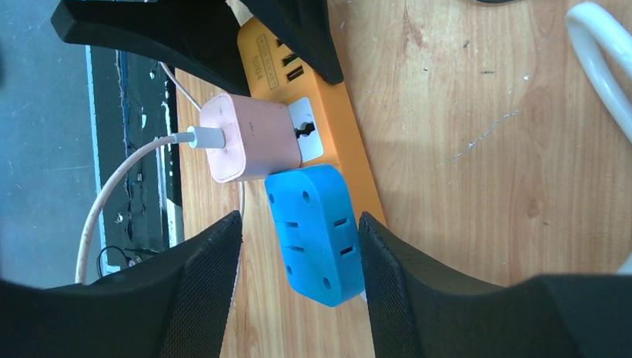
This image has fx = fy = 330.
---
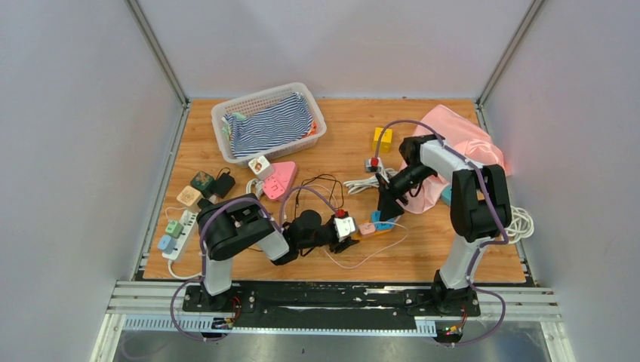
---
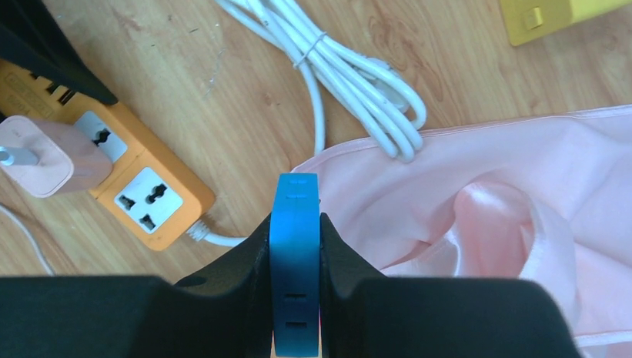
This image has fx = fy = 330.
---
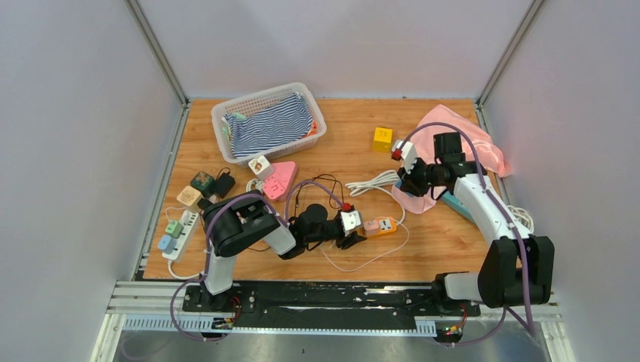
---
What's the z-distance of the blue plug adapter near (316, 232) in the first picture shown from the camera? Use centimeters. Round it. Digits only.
15

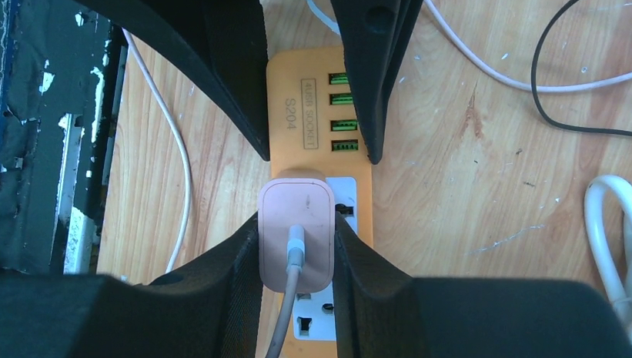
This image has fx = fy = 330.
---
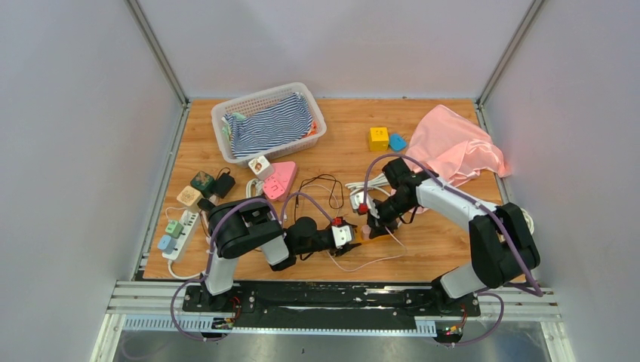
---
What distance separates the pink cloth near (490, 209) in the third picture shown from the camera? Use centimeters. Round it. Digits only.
25

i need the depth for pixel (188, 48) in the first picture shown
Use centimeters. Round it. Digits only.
18

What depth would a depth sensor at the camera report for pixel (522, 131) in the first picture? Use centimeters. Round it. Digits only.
16

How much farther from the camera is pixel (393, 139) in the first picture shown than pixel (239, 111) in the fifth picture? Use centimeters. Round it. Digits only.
6

